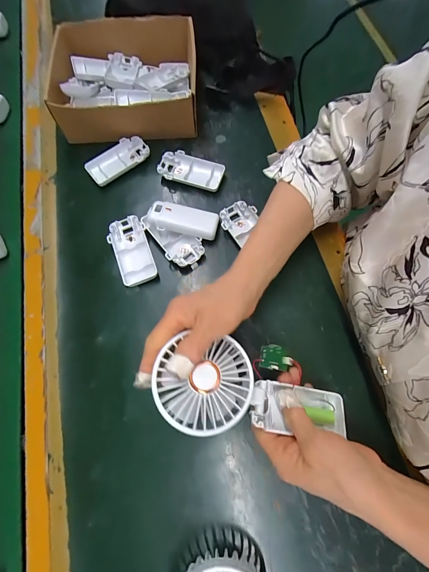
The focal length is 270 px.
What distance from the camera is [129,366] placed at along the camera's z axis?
0.317 m

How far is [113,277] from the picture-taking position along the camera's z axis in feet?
1.166

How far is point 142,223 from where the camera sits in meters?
0.363

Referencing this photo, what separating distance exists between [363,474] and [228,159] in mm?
410

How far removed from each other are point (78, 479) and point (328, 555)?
10.17 inches

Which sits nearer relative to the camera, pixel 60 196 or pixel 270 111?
pixel 60 196

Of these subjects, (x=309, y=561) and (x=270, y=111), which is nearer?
(x=309, y=561)

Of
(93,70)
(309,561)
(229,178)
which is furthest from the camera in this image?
(93,70)

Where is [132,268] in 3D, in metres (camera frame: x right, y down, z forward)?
(-0.106, -0.023, 0.349)

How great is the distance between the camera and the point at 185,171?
41.2 centimetres

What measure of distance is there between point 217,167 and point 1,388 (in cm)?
42.9

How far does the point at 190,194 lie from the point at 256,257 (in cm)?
19.9

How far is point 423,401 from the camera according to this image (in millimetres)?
211

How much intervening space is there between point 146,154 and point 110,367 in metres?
0.308

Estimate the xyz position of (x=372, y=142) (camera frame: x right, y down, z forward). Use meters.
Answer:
(0.144, -0.131, 0.248)

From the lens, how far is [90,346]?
1.058ft

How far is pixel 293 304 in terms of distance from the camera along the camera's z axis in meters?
0.341

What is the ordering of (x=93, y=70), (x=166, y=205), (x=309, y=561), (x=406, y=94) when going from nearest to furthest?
(x=406, y=94)
(x=309, y=561)
(x=166, y=205)
(x=93, y=70)

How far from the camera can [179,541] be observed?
0.269 metres

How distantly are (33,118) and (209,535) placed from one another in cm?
63.5

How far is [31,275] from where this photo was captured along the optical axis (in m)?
0.356

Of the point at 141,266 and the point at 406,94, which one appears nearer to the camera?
the point at 406,94

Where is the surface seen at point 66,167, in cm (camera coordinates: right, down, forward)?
(-22.9, -18.4, 42.0)
